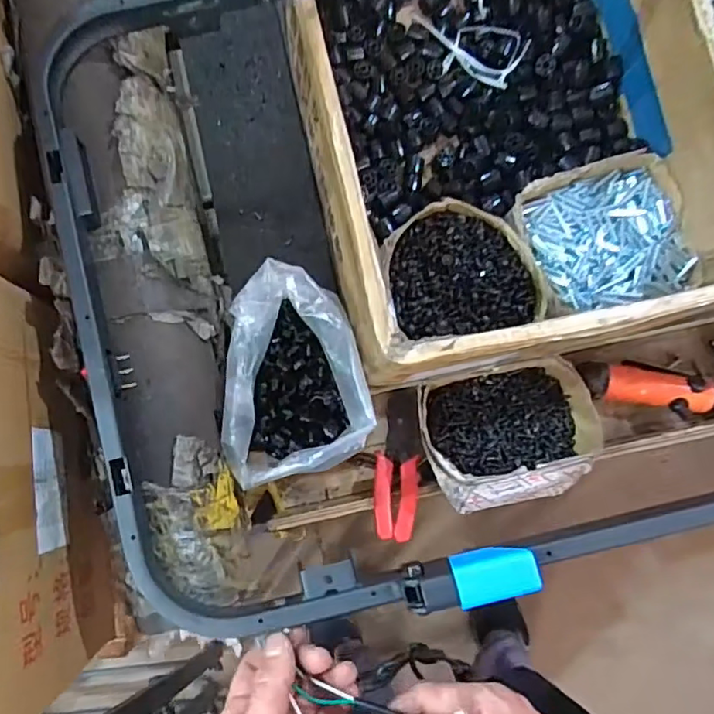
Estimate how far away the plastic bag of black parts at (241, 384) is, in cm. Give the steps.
Edges: (270, 258), (270, 483)
Physical size ≈ 21.1 cm
Size in the image = 483 - 258 = 225 px
Focal length ≈ 580 px
Depth = focal length × physical size / size in the image = 580 × 21.1 / 225 = 54.4 cm
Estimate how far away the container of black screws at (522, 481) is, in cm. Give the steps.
Edges: (425, 450), (598, 415)
Physical size ≈ 18.3 cm
Size in the image = √((598 - 425)² + (450 - 415)²) = 177 px
Depth = focal length × physical size / size in the image = 580 × 18.3 / 177 = 60.0 cm
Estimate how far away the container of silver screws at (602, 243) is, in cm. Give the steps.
Edges: (520, 236), (678, 190)
Physical size ≈ 16.9 cm
Size in the image = √((678 - 520)² + (236 - 190)²) = 165 px
Depth = focal length × physical size / size in the image = 580 × 16.9 / 165 = 59.4 cm
